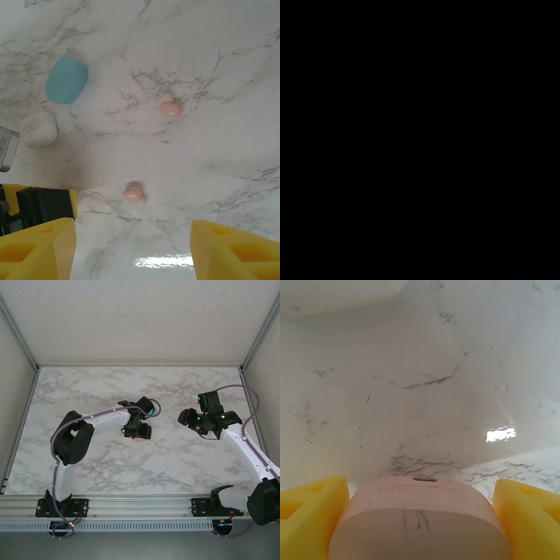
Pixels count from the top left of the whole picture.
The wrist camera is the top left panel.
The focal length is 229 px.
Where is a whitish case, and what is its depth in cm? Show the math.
Location: (38, 128)
Opposite edges: (35, 114), (41, 146)
Span in pixels = √((41 − 35)² + (146 − 114)²) = 33 px
True span ≈ 4.3 cm
Depth = focal length × true span / span in pixels = 229 × 4.3 / 33 = 29.8 cm
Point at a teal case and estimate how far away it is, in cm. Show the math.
Location: (67, 79)
Opposite edges: (56, 103), (76, 59)
Span in pixels = √((76 − 56)² + (103 − 59)²) = 48 px
True span ≈ 5.8 cm
Depth = focal length × true span / span in pixels = 229 × 5.8 / 48 = 27.7 cm
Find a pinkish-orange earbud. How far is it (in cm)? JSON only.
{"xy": [133, 192], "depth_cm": 25.2}
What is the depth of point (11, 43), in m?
0.351
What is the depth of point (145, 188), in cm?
25.8
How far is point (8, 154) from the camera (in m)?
0.224
